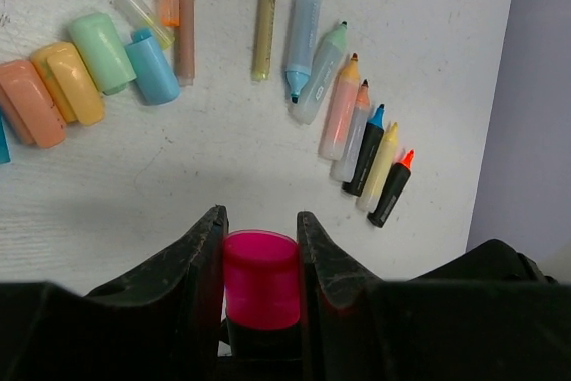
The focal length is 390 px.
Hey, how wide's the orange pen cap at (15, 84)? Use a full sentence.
Side to side, the width of the orange pen cap at (15, 84) is about 2 centimetres.
